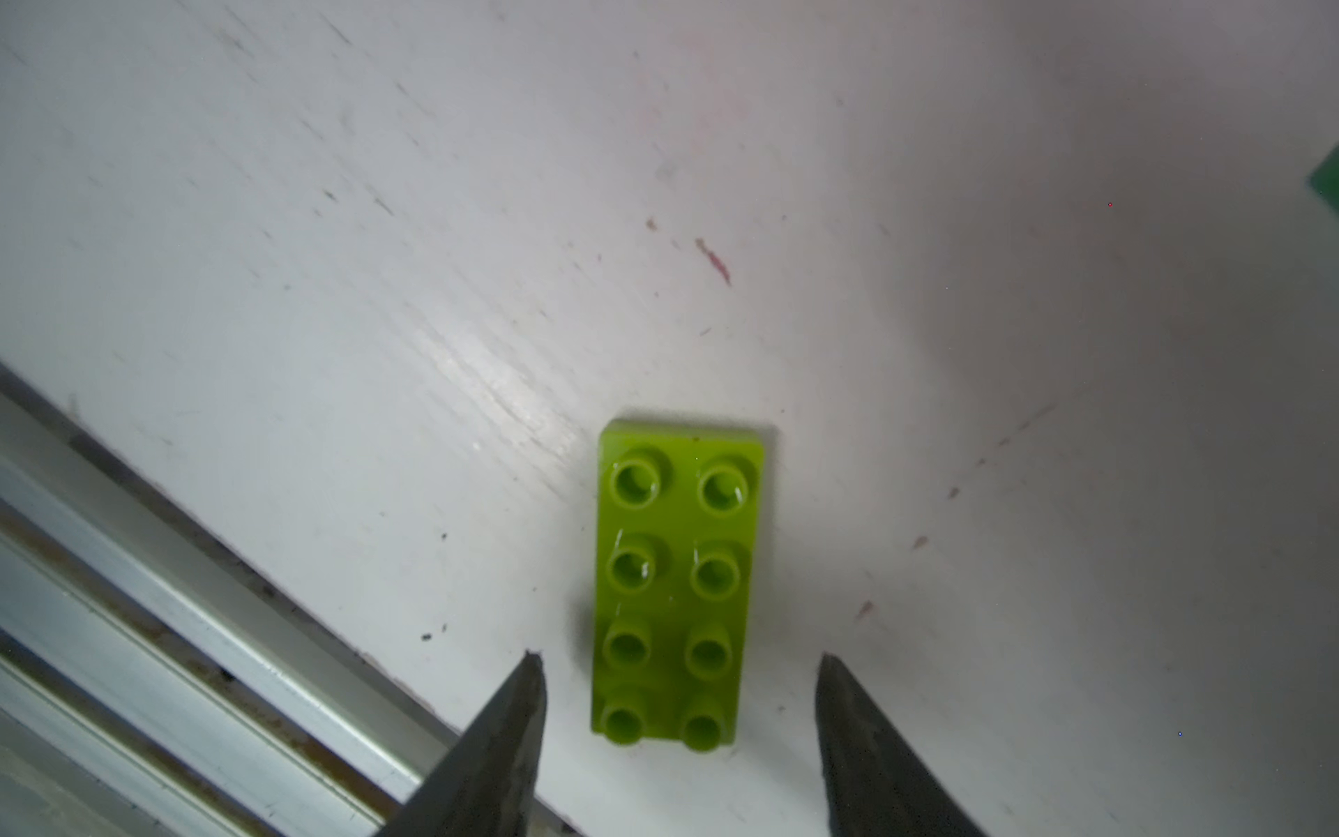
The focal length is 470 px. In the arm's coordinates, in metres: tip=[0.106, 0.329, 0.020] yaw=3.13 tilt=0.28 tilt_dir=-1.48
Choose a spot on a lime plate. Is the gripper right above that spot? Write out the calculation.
Lime plate: at (677, 579)
Spot straight below the gripper: (674, 671)
Gap right in the image ≈ 0.001 m
Gap up in the image ≈ 0.020 m
Image right, in the arm's axes = (cos(yaw), sin(yaw)) = (cos(3.13), sin(3.13)) = (-1.000, 0.012)
Image up, in the arm's axes = (-sin(yaw), cos(yaw)) = (-0.012, -1.000)
Move = gap right * image right + gap up * image up = 0.001 * (-1.000, 0.012) + 0.020 * (-0.012, -1.000) = (-0.001, -0.020) m
Target = tip + move = (0.106, 0.329) + (-0.001, -0.020) = (0.105, 0.309) m
Length of the move = sqrt((-0.001)^2 + (-0.020)^2) = 0.02002 m
Lined up (within 0.02 m)? 0.02002 >= 0.02, so no
